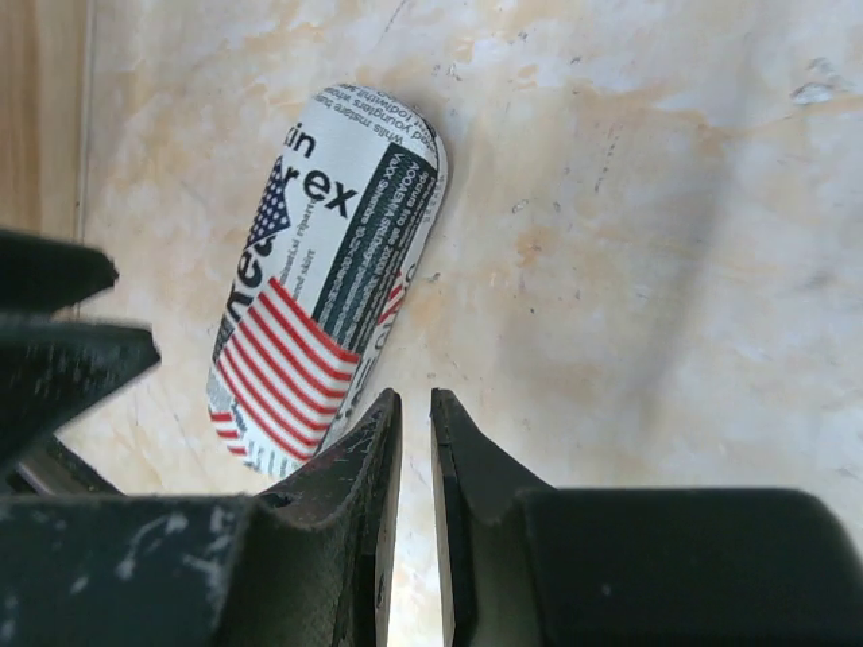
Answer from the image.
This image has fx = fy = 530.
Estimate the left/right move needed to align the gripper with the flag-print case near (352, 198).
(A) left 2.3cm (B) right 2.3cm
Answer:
A
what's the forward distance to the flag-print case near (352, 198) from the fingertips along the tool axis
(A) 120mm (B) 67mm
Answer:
B
